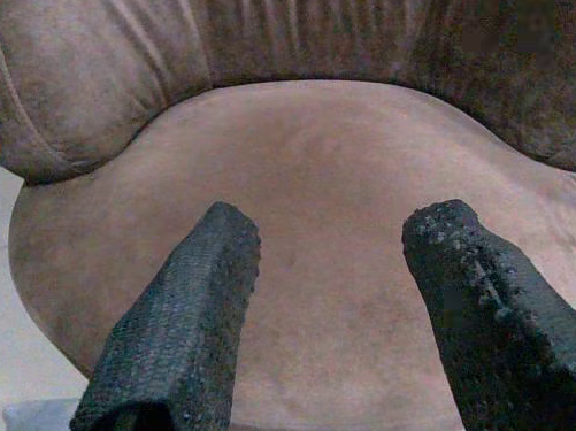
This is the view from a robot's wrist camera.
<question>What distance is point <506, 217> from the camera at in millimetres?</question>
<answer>552 millimeters</answer>
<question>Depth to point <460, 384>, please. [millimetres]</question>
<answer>79 millimeters</answer>
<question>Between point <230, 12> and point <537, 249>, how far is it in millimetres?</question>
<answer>529 millimeters</answer>
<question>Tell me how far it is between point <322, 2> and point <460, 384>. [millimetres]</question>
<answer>695 millimeters</answer>
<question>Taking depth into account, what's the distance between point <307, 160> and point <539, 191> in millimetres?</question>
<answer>309 millimeters</answer>
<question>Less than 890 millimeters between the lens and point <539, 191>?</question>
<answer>yes</answer>
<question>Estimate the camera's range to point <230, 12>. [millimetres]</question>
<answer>673 millimeters</answer>
